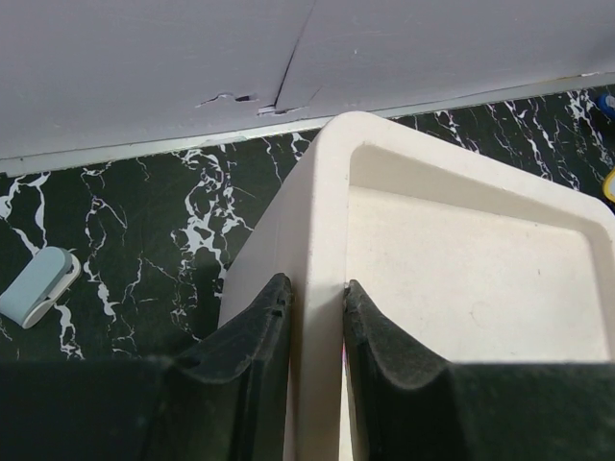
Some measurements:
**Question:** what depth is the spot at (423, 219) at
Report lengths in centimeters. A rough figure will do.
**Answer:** It's about 19 centimeters away.

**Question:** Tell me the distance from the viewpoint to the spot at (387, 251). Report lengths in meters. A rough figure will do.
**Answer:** The depth is 0.18 meters.

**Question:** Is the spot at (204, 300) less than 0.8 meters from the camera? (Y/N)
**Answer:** Y

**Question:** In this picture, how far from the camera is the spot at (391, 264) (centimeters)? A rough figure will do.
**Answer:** Depth: 18 centimeters.

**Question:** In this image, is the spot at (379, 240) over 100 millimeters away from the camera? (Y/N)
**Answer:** Y

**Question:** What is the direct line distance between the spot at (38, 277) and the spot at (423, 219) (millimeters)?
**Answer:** ~295 millimeters

